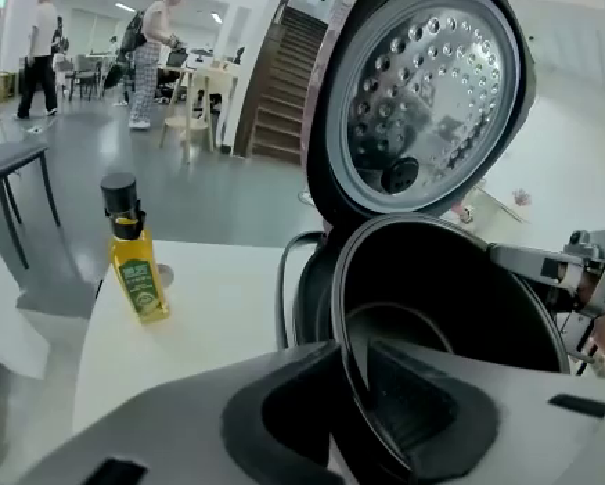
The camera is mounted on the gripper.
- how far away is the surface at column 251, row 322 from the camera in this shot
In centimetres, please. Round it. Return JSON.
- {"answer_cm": 33}
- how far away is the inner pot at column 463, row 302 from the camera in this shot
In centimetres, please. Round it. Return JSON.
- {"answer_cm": 16}
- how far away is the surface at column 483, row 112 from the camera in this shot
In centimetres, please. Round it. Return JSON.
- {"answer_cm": 15}
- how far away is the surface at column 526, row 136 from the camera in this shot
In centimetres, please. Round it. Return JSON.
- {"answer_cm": 132}
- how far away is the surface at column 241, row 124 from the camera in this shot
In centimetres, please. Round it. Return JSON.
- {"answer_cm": 189}
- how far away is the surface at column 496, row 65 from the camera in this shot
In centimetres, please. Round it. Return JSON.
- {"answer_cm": 11}
